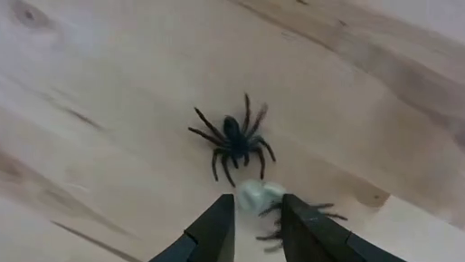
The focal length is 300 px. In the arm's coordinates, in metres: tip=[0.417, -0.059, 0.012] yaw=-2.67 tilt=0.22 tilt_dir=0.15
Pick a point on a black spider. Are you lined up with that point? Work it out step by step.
Black spider: at (236, 143)
Spot straight below the gripper: (267, 200)
Offset right in the picture ~ -0.012 m
Offset up in the picture ~ 0.023 m
Picture right, in the arm's axes = (cos(yaw), sin(yaw)) = (cos(-2.67), sin(-2.67)) = (-0.891, -0.454)
Picture up, in the arm's axes = (-sin(yaw), cos(yaw)) = (0.454, -0.891)
Move = offset right * picture right + offset up * picture up = -0.012 * (-0.891, -0.454) + 0.023 * (0.454, -0.891) = (0.021, -0.015) m
New position = tip + move = (0.417, -0.059) + (0.021, -0.015) = (0.438, -0.074) m
Distance to move = sqrt(0.021**2 + (-0.015)**2) = 0.026 m
Lined up (within 0.02 m)? 0.026 >= 0.02, so no
